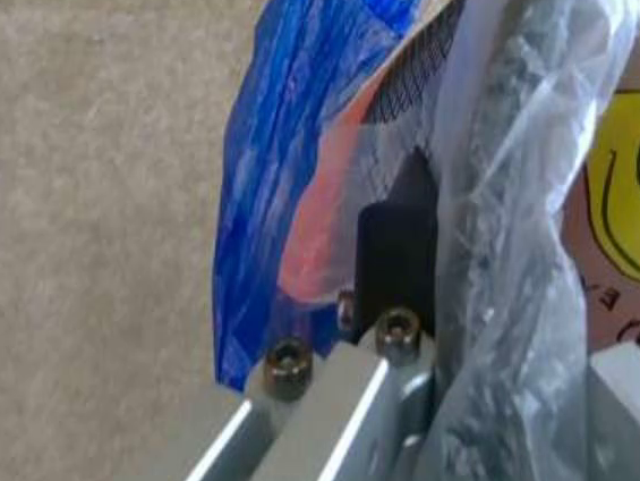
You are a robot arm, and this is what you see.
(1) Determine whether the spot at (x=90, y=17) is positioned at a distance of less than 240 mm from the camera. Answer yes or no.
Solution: No
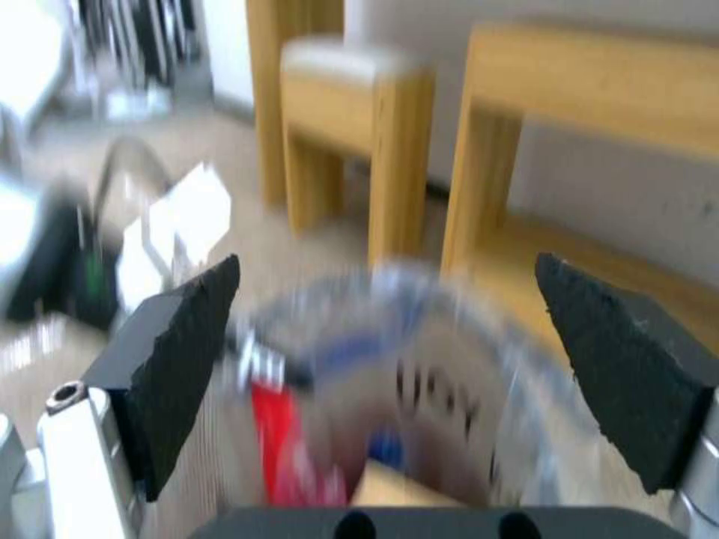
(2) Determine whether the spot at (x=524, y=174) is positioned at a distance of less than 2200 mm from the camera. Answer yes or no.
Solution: Yes
